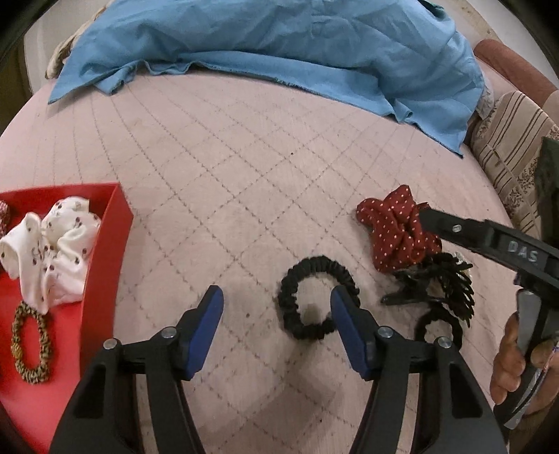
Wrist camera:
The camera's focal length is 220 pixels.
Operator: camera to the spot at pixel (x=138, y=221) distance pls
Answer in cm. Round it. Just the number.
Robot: 13
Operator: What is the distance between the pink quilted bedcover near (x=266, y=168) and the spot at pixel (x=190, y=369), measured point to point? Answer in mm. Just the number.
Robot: 160
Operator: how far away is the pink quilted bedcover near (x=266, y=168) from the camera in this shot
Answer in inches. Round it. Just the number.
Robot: 7
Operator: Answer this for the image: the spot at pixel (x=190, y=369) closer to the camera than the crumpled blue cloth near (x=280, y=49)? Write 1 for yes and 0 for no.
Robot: 1
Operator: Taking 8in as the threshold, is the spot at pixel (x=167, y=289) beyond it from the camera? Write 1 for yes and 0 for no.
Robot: 0
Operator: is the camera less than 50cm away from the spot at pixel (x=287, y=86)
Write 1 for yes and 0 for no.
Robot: 1
